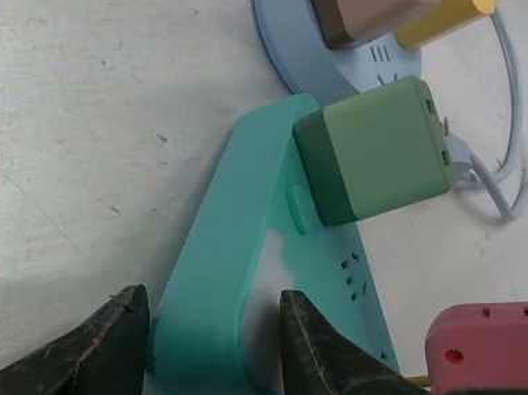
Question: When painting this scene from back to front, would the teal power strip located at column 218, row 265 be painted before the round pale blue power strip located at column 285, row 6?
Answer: No

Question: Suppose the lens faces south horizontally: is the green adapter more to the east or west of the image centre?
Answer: West

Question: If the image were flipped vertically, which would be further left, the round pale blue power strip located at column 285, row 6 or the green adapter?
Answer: The round pale blue power strip

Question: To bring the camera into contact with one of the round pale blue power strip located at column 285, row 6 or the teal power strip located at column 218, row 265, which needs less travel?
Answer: The teal power strip

